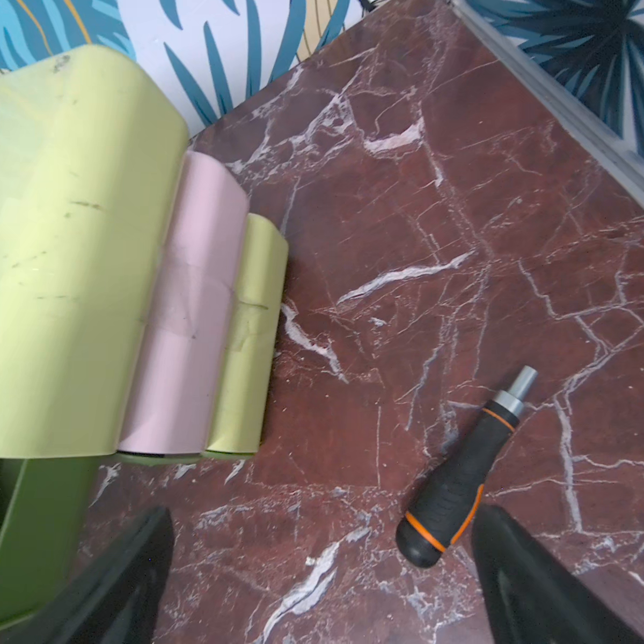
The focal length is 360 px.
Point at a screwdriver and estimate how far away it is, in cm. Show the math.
Position in the image: (441, 511)
Endpoints: (409, 560), (534, 369)
Size in the image = sqrt((534 - 409)**2 + (560 - 369)**2) = 228 px
Real size ~ 15.3 cm
Distance from the camera = focal length * real size / size in the image = 360 * 15.3 / 228 = 24.2 cm
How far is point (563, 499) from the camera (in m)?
0.250
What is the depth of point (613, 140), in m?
0.358
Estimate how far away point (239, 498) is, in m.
0.329
